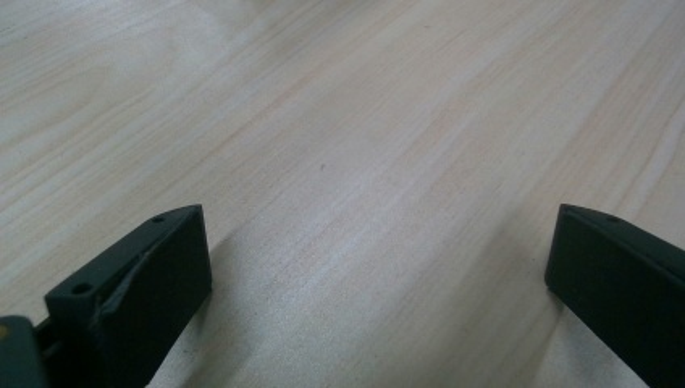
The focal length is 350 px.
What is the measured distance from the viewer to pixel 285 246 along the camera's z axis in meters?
0.11

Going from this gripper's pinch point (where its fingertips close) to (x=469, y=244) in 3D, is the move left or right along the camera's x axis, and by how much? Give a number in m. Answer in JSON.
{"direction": "right", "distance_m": 0.029}

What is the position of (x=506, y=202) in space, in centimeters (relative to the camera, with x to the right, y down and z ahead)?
(5.3, 0.3, 11.4)

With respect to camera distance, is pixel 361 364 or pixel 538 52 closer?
pixel 361 364

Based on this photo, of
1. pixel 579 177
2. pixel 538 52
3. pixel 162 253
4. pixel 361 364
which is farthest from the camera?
pixel 538 52

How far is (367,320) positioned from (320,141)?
0.204 feet

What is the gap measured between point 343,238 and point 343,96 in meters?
0.06

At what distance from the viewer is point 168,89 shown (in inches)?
5.33

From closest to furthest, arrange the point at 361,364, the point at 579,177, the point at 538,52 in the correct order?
1. the point at 361,364
2. the point at 579,177
3. the point at 538,52

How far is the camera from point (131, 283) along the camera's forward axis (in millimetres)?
59

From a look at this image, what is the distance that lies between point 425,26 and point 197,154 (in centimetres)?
10.7

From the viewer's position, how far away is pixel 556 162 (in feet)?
0.39

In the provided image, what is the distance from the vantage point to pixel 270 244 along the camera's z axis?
0.11 meters

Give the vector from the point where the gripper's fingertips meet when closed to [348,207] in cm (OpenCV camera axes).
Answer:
(-0.8, -0.3, 0.0)

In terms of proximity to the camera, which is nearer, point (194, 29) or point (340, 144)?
point (340, 144)

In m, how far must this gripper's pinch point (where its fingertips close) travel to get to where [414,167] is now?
0.02

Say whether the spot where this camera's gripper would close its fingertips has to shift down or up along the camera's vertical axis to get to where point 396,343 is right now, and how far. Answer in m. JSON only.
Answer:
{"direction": "down", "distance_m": 0.033}

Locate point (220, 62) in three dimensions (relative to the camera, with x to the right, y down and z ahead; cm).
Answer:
(-4.9, -5.3, 14.1)

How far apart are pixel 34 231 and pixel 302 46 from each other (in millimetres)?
115

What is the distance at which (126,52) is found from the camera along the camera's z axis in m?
0.14

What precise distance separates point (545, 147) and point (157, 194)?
134 millimetres

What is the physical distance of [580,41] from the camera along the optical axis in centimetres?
14.5

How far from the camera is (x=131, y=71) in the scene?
0.14 meters

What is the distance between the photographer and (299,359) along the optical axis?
94 mm

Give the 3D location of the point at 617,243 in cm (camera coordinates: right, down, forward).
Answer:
(5.1, 0.9, 6.5)

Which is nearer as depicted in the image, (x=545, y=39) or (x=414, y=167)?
(x=414, y=167)

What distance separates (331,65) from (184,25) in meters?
0.07
